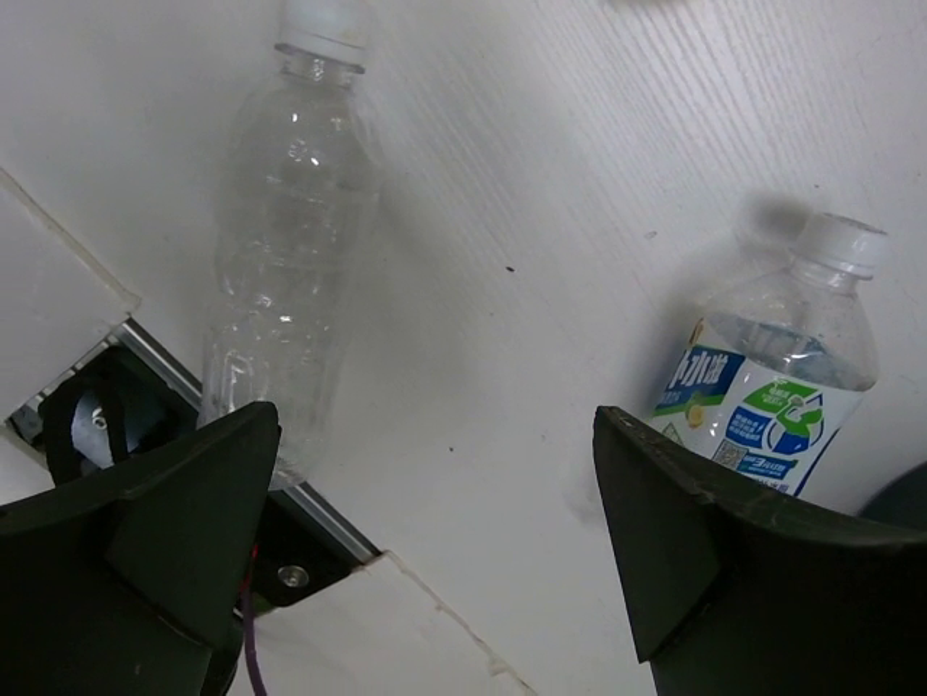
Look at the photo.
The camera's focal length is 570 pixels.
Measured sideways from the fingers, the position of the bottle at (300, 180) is 6 centimeters left.
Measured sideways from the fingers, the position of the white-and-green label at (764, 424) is 13 centimeters right.
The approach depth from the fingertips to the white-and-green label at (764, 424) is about 5 centimeters.
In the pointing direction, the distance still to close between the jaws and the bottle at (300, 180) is 14 centimeters.
